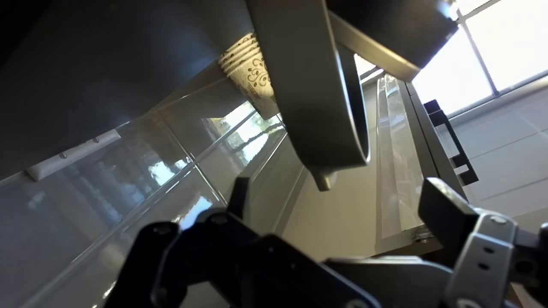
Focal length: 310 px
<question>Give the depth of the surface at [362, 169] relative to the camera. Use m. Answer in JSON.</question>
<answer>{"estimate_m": 0.68}</answer>
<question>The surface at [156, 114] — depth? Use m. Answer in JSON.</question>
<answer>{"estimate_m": 0.52}</answer>
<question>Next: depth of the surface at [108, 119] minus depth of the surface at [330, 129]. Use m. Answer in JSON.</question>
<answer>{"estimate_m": 0.08}</answer>
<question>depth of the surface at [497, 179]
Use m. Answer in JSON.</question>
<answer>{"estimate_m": 2.41}</answer>
